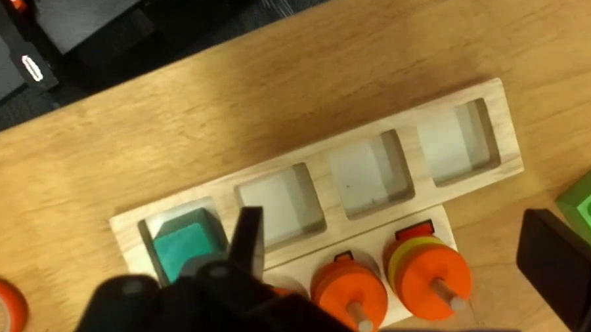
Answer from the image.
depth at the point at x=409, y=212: 26 centimeters
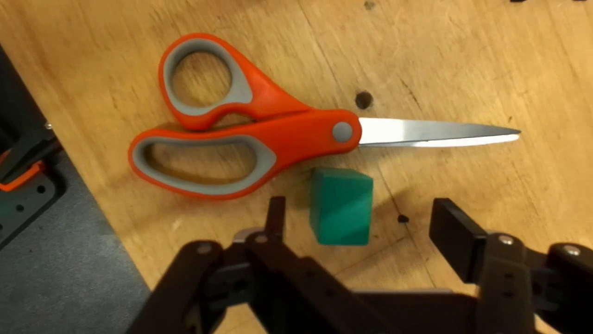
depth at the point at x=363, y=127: 18 centimeters
